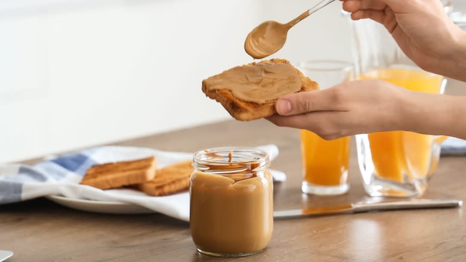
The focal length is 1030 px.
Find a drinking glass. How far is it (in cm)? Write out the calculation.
Pixel: (319, 149)
Edges: (324, 194), (327, 60)
Size in pixels = √((327 − 324)² + (194 − 60)²) = 134 px
Actual size ≈ 15.4 cm
Depth = focal length × actual size ÷ size in pixels = 1030 × 15.4 ÷ 134 = 118.4 cm
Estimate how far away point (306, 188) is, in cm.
119.1
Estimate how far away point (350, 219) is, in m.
1.092
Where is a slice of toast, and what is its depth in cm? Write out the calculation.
Pixel: (250, 106)
Edges: (208, 97), (317, 84)
Size in pixels = √((317 − 208)² + (97 − 84)²) = 110 px
Actual size ≈ 10.6 cm
Depth = focal length × actual size ÷ size in pixels = 1030 × 10.6 ÷ 110 = 99.3 cm
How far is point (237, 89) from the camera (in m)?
1.015
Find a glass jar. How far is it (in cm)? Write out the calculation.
Pixel: (231, 201)
Edges: (230, 256), (231, 148)
Size in pixels = √((231 − 230)² + (256 − 148)²) = 108 px
Actual size ≈ 10.3 cm
Depth = focal length × actual size ÷ size in pixels = 1030 × 10.3 ÷ 108 = 98.2 cm
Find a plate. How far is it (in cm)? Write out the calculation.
Pixel: (99, 206)
Edges: (45, 197), (155, 212)
Size in pixels = √((155 − 45)² + (212 − 197)²) = 111 px
Actual size ≈ 11.9 cm
Depth = focal length × actual size ÷ size in pixels = 1030 × 11.9 ÷ 111 = 110.4 cm
